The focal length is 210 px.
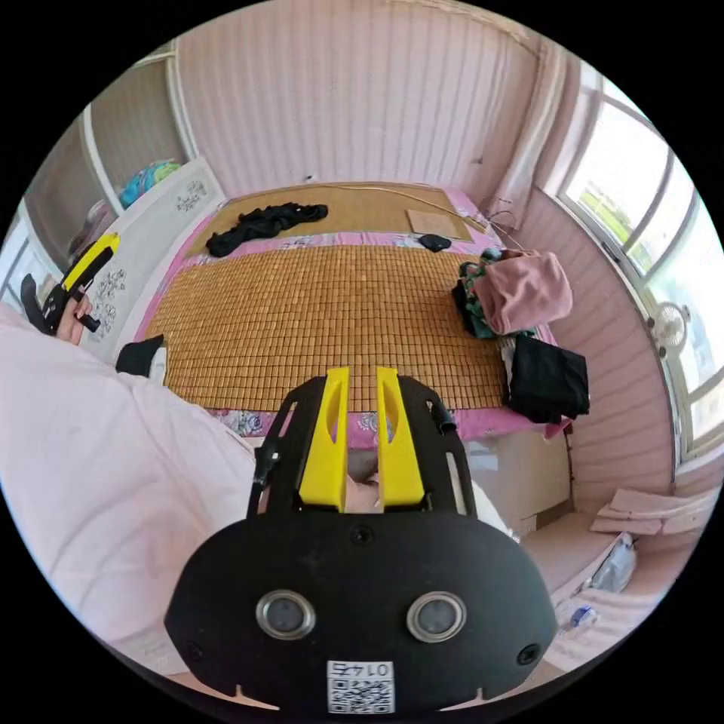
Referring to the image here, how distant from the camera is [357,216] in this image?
1.103m

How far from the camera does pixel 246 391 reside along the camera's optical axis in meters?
0.693

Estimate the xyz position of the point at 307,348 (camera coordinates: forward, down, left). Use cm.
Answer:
(75.7, -8.0, 19.1)

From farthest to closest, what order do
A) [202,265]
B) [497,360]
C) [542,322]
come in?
[202,265] → [497,360] → [542,322]

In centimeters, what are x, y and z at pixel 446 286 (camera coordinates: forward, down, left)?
(87.6, -37.6, -39.5)

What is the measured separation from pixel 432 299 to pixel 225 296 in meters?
0.959

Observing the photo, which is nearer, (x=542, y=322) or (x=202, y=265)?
(x=542, y=322)

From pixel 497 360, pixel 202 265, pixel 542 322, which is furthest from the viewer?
pixel 202 265

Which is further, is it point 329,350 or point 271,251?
point 271,251

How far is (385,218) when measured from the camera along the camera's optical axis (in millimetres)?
1095

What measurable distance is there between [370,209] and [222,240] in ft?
3.098

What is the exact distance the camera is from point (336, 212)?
1122 mm

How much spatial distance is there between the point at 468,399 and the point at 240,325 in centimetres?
93.6

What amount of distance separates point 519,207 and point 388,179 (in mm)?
1202

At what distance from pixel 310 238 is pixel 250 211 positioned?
28.37 inches

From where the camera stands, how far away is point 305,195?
123.8 cm

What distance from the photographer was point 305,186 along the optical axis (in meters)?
1.308

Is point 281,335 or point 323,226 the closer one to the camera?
point 281,335

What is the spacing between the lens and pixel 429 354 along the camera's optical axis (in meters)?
0.747

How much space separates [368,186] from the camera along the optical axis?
1296 millimetres

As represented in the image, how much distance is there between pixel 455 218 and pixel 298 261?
109.3cm

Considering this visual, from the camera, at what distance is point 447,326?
2.604 feet

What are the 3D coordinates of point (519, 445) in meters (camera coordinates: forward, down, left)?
(1.164, 0.517, -1.096)
